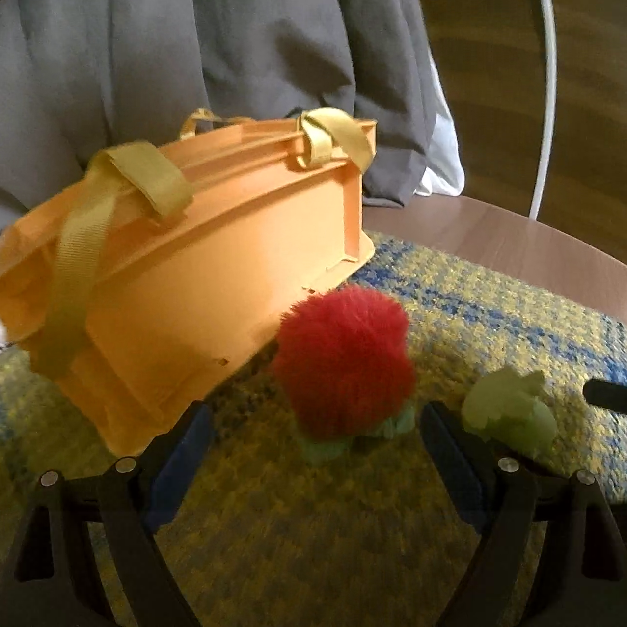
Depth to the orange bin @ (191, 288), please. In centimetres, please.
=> Depth: 15.7 centimetres.
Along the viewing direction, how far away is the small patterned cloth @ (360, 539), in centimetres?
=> 12.1 centimetres.
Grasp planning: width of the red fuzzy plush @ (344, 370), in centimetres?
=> Just about 6.3 centimetres.
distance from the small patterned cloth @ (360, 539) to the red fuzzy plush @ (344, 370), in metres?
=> The distance is about 0.088 metres.
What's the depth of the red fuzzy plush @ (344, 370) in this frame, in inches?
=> The red fuzzy plush @ (344, 370) sits about 5.0 inches away.
